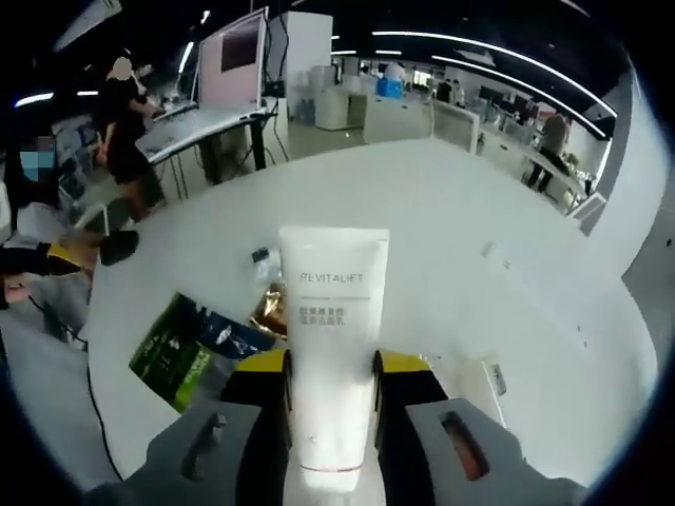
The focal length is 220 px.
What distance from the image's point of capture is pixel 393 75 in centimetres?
289.5

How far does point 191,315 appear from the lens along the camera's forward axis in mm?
206

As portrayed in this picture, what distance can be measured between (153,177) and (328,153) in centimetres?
151.4

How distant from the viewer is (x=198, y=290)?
9.15 inches

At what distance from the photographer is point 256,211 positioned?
34.8 centimetres

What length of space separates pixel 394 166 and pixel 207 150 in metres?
1.484

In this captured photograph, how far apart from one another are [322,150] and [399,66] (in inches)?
96.19

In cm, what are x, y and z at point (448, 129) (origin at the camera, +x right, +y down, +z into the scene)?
(92.2, -100.6, 142.3)

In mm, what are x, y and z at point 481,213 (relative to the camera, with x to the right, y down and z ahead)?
(308, -85, 389)

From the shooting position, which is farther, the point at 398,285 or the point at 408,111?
the point at 408,111

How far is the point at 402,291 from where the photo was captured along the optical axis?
0.816 ft

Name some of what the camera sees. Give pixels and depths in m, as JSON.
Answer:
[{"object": "table", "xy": [506, 221], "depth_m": 0.378}]

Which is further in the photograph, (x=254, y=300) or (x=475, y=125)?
(x=475, y=125)

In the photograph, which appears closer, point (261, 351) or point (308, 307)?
point (308, 307)

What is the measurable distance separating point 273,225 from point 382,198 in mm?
198

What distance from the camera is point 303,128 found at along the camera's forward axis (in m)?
3.286

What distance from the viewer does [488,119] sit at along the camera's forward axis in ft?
10.679

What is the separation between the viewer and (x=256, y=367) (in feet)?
0.283
